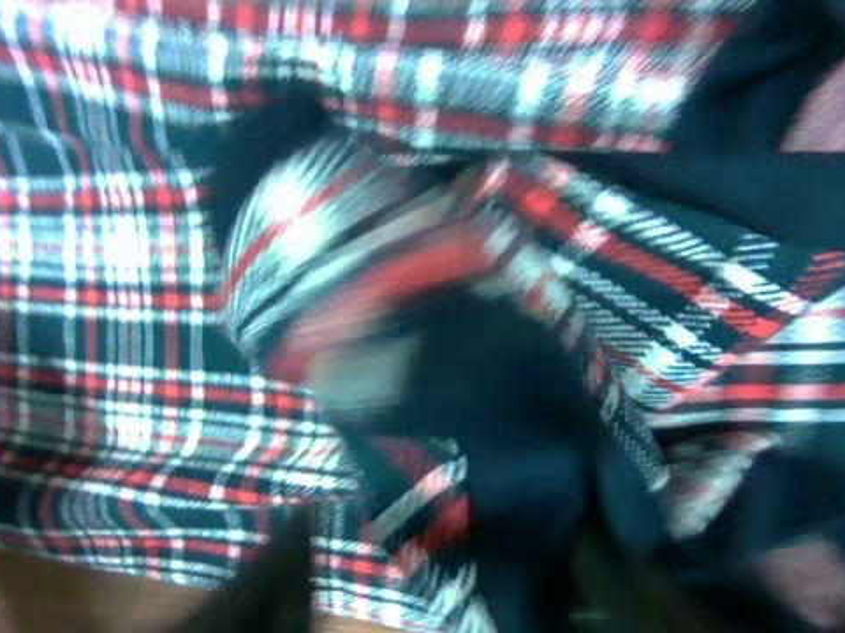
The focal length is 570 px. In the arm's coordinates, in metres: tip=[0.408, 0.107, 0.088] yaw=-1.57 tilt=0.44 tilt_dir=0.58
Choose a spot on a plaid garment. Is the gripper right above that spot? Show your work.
Plaid garment: at (101, 451)
Spot straight below the gripper: (524, 402)
Offset right in the image ≈ -0.180 m
Offset up in the image ≈ -0.034 m
Image right, in the arm's axes = (cos(yaw), sin(yaw)) = (cos(-1.57), sin(-1.57)) = (0.001, -1.000)
Image up, in the arm's axes = (-sin(yaw), cos(yaw)) = (1.000, 0.001)
Move = offset right · image right + offset up · image up = -0.180 · (0.001, -1.000) + (-0.034) · (1.000, 0.001) = (-0.034, 0.180) m
Goal = tip + move = (0.408, 0.107) + (-0.034, 0.180) = (0.374, 0.287) m
Distance to move = √((-0.034)² + 0.180²) = 0.183 m
Lined up (within 0.02 m)? 0.183 ≥ 0.02, so no
